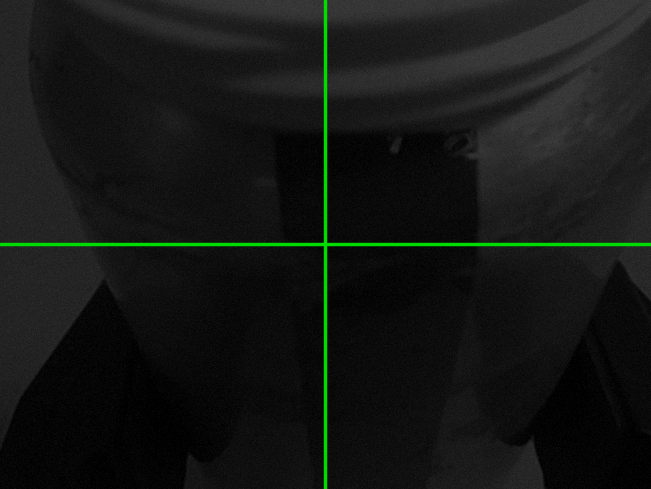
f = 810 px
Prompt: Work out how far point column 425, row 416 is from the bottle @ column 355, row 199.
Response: It's about 29 mm.

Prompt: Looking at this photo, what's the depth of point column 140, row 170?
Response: 57 mm from the camera.

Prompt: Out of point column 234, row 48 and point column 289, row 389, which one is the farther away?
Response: That would be point column 289, row 389.

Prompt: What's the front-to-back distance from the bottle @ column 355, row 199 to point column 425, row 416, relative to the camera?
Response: I'd say 21 mm.

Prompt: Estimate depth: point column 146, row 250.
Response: Close to 62 mm.

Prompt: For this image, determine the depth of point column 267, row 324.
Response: I'd say 63 mm.

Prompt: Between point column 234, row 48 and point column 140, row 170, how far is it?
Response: About 15 mm, straight-line.

